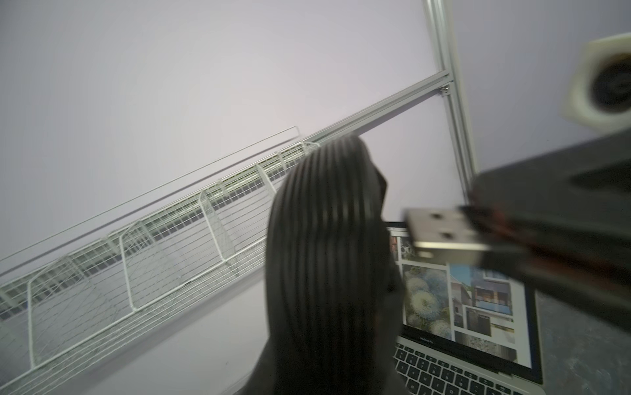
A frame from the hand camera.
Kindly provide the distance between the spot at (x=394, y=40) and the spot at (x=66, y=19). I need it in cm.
63.1 cm
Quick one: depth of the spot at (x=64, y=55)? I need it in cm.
35.0 cm
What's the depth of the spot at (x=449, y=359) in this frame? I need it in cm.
36.7 cm
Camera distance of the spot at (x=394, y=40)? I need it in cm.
55.6 cm
